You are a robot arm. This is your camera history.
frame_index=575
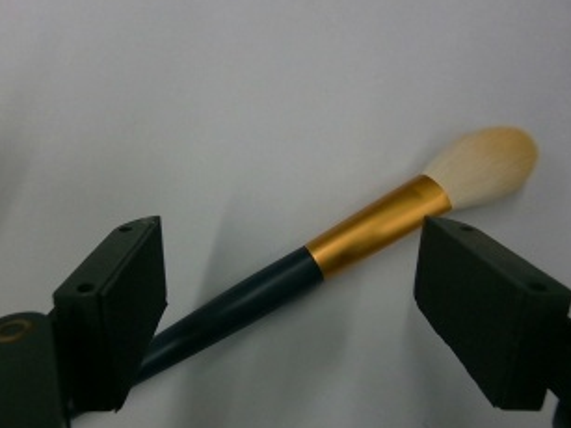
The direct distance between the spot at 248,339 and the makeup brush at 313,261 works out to 1.3 inches.
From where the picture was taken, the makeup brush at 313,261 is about 4.9 inches away.
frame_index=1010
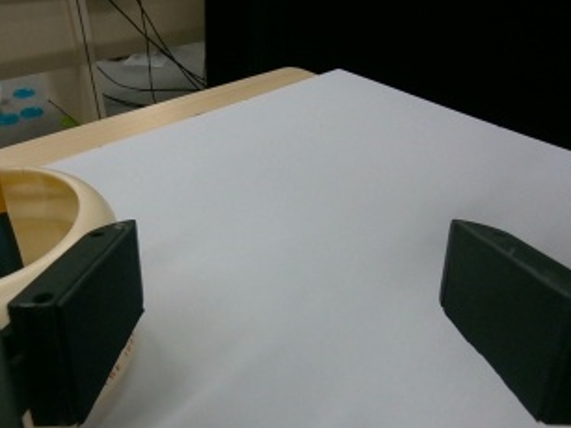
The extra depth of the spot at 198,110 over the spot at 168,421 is 12.7 inches.
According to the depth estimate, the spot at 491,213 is 15.0 inches from the camera.
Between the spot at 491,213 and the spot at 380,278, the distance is 6.1 inches.
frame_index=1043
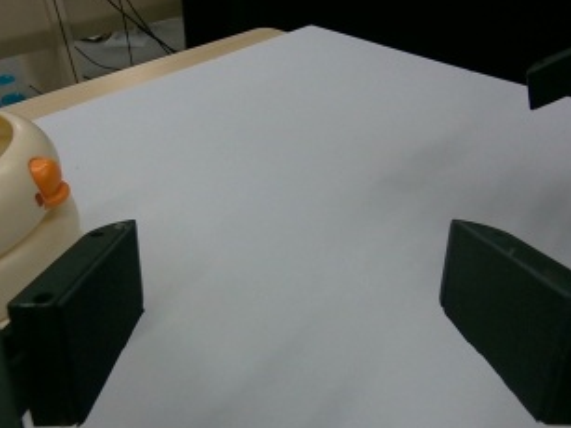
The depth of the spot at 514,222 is 12.1 inches.
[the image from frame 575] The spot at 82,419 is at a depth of 4.7 inches.
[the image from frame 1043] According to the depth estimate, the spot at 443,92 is 18.8 inches from the camera.
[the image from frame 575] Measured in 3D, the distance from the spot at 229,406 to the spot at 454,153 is 4.3 inches.
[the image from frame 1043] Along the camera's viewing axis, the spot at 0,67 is 78.2 inches out.
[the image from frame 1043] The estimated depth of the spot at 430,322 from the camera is 9.2 inches.
